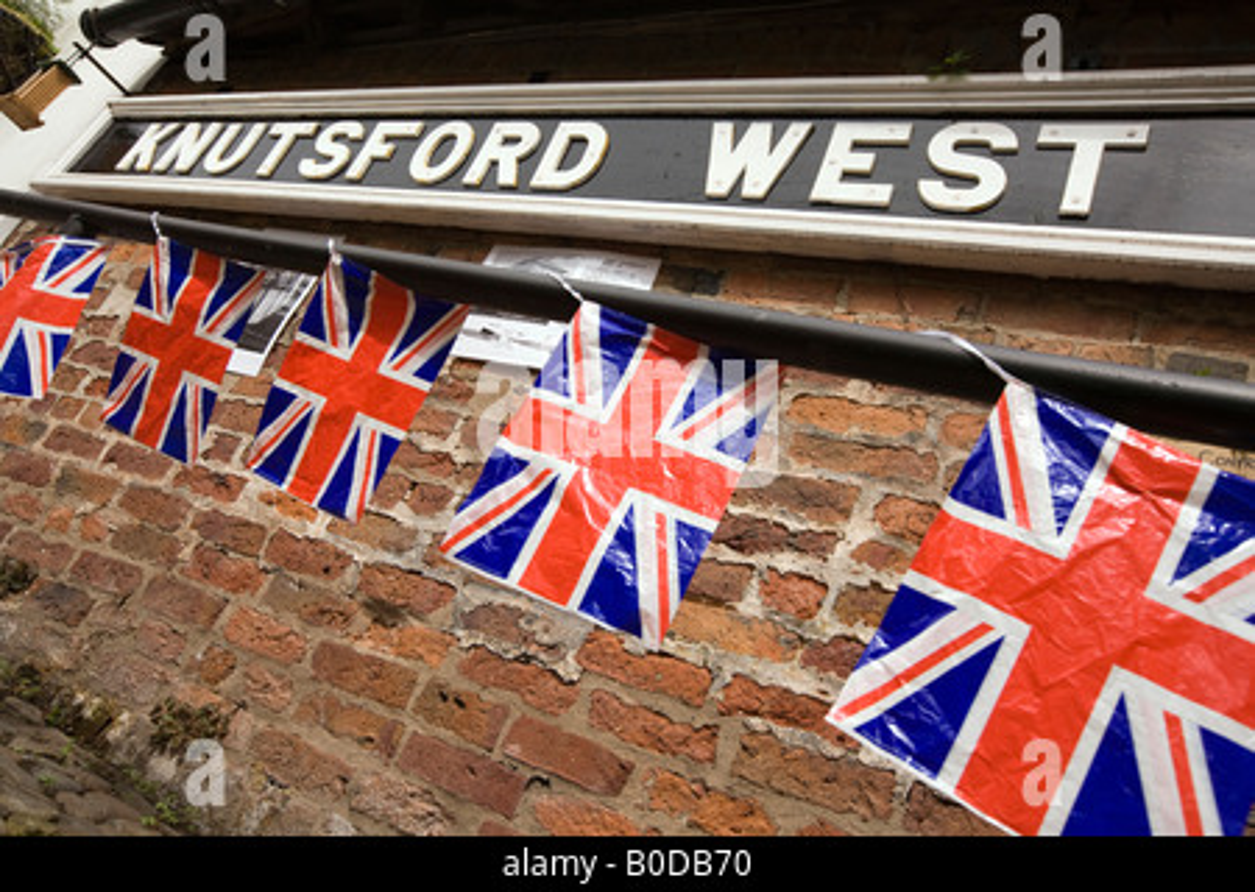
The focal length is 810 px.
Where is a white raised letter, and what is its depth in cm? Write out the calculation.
Pixel: (1089, 157)
Edges: (1061, 216), (1111, 124)
Apparent size = sqrt((1111 - 1061)^2 + (216 - 124)^2) = 105 px
Actual size ≈ 16.4 cm
Distance = focal length * actual size / apparent size = 810 * 16.4 / 105 = 126.5 cm
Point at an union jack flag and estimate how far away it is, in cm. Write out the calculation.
Pixel: (614, 472)
Edges: (525, 592), (706, 347)
Apparent size = sqrt((706 - 525)^2 + (592 - 347)^2) = 305 px
Actual size ≈ 39.5 cm
Distance = focal length * actual size / apparent size = 810 * 39.5 / 305 = 104.9 cm
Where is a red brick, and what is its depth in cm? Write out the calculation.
Pixel: (815, 776)
Edges: (737, 754), (891, 801)
Apparent size = sqrt((891 - 737)^2 + (801 - 754)^2) = 161 px
Actual size ≈ 21.1 cm
Distance = focal length * actual size / apparent size = 810 * 21.1 / 161 = 106.2 cm
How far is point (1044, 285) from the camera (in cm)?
125.2
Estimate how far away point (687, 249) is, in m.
1.518
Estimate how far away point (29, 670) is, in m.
1.623
